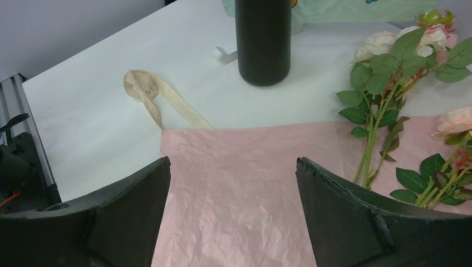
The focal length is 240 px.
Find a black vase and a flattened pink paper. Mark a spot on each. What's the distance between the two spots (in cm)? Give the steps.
Black vase: pixel (262, 39), depth: about 37.7 cm
Flattened pink paper: pixel (234, 167), depth: about 37.6 cm
Offset in the image plane: about 20.7 cm
Depth offset = 37.7 - 37.6 = 0.1 cm
Straight-line distance = sqrt(offset in the image plane^2 + depth offset^2) = sqrt(20.7^2 + 0.1^2) = 20.7 cm
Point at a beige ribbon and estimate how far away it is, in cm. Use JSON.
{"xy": [150, 92], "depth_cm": 47.1}
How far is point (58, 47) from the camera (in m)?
0.60
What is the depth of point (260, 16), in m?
0.35
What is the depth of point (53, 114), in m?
0.49
